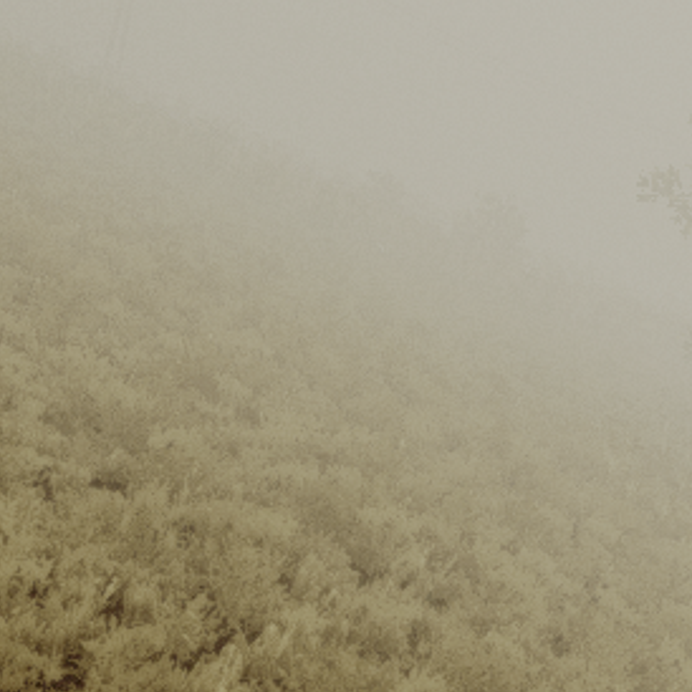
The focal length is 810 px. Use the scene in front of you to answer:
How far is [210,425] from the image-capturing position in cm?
879

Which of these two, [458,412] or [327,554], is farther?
[458,412]

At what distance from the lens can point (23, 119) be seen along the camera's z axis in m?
26.2

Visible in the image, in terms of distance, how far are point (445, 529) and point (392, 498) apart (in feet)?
2.14

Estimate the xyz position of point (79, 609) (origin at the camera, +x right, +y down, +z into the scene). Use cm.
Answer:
(-170, 173, 530)

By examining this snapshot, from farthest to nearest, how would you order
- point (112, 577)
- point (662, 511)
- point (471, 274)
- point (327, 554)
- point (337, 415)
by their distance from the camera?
point (471, 274)
point (662, 511)
point (337, 415)
point (327, 554)
point (112, 577)

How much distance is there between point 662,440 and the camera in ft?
51.0

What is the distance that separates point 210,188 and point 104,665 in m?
22.9

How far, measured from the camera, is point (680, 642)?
7.56 meters

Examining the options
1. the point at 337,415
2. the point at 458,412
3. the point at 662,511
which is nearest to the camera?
the point at 337,415

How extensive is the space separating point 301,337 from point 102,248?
382cm

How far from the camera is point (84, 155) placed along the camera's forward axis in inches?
919

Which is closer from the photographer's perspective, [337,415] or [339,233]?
[337,415]

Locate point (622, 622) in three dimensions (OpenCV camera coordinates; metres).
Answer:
(2.81, 2.81, 7.65)

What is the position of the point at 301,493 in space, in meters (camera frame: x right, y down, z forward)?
(-0.41, 1.51, 8.10)

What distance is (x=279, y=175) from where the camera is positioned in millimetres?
28019

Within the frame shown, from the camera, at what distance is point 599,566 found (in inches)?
358

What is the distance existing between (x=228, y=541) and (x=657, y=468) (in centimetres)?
945

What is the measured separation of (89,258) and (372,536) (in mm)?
7866

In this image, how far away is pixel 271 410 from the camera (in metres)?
9.88

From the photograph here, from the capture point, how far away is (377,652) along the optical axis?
647 centimetres

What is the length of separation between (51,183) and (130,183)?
3.77 m

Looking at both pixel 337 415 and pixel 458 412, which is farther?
pixel 458 412
